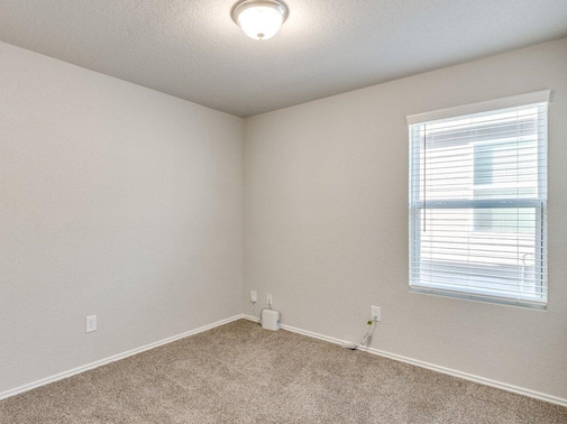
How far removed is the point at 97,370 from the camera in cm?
251

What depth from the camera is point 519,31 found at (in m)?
2.22

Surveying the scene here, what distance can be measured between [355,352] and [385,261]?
840mm

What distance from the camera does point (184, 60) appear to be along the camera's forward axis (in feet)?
8.05

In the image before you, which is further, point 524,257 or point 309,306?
point 309,306

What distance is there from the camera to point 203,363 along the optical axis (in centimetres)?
268

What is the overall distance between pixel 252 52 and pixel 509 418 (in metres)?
2.78

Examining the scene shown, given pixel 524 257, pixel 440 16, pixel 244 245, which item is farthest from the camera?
pixel 244 245

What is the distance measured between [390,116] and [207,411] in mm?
2588

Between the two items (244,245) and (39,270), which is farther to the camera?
(244,245)

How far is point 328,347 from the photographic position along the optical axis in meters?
3.14

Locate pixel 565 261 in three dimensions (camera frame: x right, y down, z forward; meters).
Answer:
(1.74, 0.31, 2.28)

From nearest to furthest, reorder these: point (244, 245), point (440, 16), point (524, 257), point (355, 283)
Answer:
1. point (440, 16)
2. point (524, 257)
3. point (355, 283)
4. point (244, 245)

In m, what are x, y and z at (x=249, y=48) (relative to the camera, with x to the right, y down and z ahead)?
(-0.23, -1.09, 2.32)

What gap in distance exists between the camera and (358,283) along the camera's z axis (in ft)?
10.2

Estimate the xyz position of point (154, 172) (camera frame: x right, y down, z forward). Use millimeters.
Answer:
(-1175, -360, 3053)

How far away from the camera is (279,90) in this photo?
3100 millimetres

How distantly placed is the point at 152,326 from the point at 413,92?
298cm

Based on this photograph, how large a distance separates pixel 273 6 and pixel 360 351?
8.89 ft

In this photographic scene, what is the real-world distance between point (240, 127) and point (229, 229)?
119 centimetres

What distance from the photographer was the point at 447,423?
6.66ft

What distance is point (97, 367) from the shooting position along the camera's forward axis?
2.56 meters

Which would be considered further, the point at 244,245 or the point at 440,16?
the point at 244,245
